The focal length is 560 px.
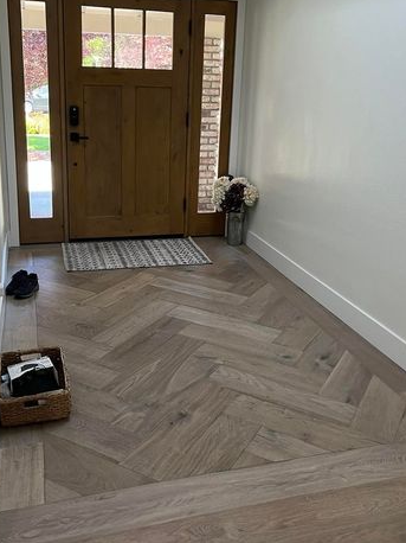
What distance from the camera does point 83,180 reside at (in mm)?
4754

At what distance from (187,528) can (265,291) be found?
7.49 feet

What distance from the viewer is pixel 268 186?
15.1 feet

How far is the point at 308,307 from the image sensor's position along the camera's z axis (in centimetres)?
378

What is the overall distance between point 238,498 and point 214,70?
3.77 m

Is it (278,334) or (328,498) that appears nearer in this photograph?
(328,498)

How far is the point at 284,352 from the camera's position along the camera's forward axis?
3.17 meters

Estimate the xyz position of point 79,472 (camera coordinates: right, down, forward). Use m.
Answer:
(-0.47, 0.76, 2.18)

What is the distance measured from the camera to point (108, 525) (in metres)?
1.93

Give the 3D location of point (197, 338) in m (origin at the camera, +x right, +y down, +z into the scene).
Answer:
(-0.03, 0.39, 3.28)

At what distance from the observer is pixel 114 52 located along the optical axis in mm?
4449

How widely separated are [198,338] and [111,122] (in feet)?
7.45

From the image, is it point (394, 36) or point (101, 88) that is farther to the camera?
point (101, 88)

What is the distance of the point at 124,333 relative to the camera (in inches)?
129

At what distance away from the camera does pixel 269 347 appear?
3.22 metres

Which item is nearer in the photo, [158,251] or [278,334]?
[278,334]

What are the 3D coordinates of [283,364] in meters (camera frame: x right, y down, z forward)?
(0.44, 0.50, 3.04)

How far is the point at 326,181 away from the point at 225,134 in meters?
1.62

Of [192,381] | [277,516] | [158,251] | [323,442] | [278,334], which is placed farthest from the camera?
[158,251]

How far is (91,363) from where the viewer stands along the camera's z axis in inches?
116

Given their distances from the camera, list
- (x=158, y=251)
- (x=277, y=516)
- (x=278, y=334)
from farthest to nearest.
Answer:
1. (x=158, y=251)
2. (x=278, y=334)
3. (x=277, y=516)

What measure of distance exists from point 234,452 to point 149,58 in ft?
11.2

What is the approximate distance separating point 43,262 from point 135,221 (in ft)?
3.23
